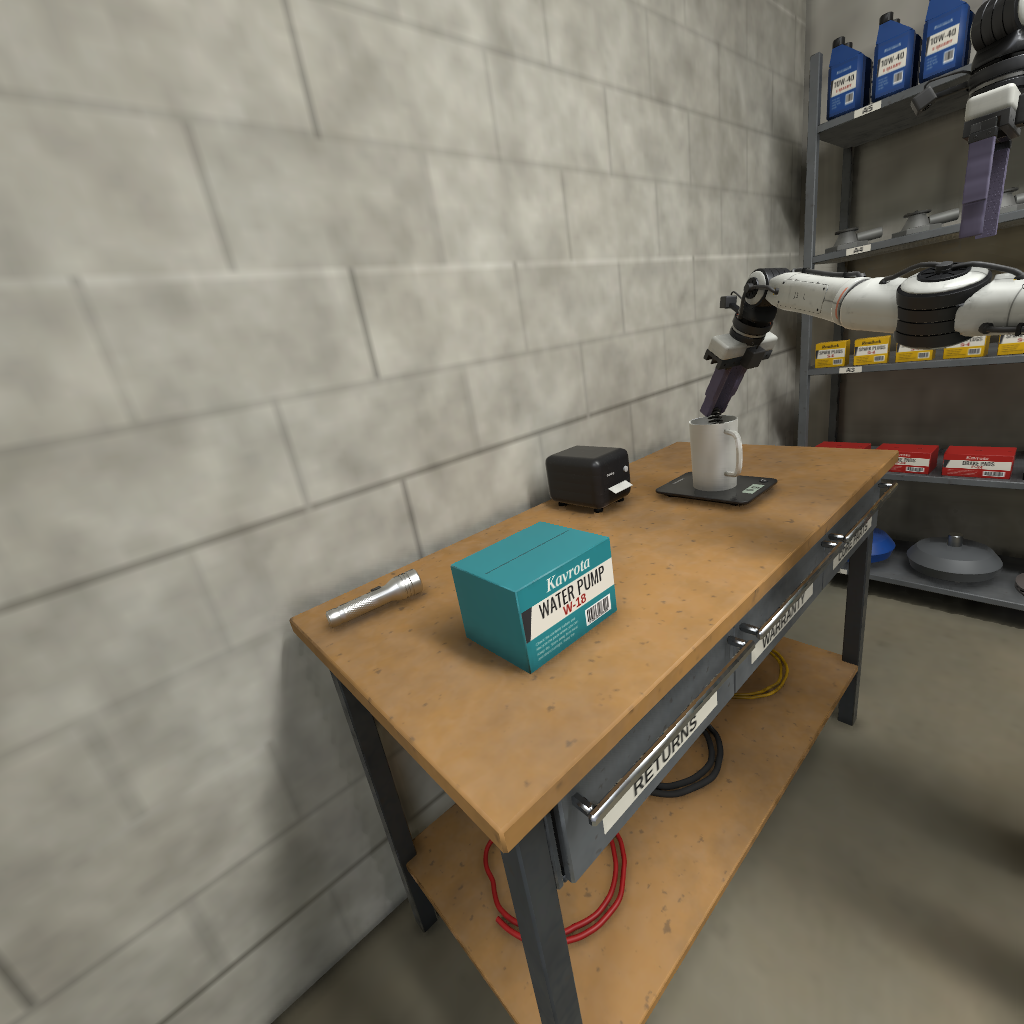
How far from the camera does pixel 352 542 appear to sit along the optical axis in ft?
3.114

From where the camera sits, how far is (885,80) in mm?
1473

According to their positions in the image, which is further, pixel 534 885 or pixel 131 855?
pixel 131 855

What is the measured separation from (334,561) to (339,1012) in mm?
935

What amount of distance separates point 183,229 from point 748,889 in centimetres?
166.2

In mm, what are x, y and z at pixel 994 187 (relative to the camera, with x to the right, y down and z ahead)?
(760, -511, 754)

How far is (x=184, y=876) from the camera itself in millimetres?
836

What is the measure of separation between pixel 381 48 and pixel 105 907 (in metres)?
1.520

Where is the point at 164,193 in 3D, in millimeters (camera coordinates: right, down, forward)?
(-499, -458, 688)

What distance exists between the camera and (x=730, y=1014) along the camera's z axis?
34.93 inches

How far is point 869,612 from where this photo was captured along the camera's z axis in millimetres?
1910

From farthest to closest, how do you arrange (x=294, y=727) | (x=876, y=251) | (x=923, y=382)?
1. (x=923, y=382)
2. (x=876, y=251)
3. (x=294, y=727)

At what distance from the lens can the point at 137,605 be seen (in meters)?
0.737

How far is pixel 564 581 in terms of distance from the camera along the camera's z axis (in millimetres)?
619

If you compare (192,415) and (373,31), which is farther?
(373,31)

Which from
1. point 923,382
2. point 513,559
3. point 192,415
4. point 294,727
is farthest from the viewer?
point 923,382

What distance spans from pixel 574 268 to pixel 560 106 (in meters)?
0.349

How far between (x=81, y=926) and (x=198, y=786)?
0.758 feet

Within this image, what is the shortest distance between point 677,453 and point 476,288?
790mm

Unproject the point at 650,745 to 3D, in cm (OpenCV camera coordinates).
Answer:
(17.2, 29.0, 59.5)

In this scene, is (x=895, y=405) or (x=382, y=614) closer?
(x=382, y=614)

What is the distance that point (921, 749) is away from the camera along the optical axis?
1.321m

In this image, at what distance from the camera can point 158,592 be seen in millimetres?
752
